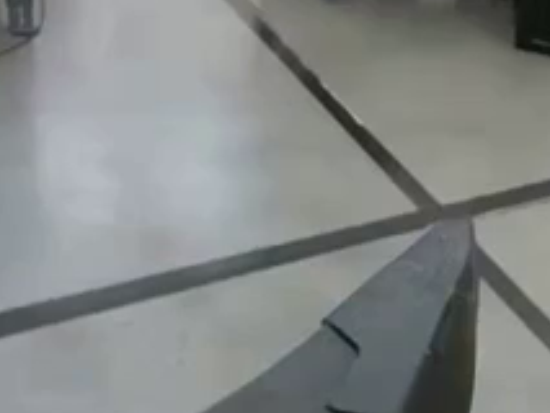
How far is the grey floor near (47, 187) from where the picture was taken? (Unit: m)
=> 2.344 metres
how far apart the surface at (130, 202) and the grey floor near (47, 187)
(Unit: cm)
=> 20.8 centimetres
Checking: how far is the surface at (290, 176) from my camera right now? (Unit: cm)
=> 248.8 centimetres
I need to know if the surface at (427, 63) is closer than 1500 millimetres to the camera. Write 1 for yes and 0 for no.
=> 0
